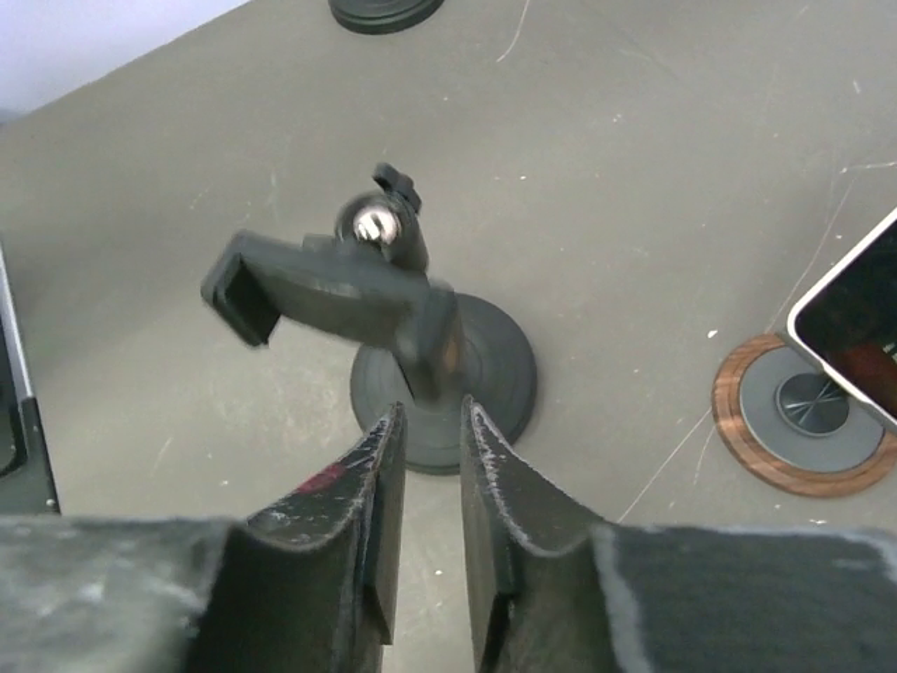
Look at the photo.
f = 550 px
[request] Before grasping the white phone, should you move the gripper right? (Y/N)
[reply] Y
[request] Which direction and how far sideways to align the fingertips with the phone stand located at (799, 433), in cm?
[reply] right by 18.9 centimeters
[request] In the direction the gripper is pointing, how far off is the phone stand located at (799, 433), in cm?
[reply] 6.6 centimeters
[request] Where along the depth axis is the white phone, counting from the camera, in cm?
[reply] 23.0 centimeters
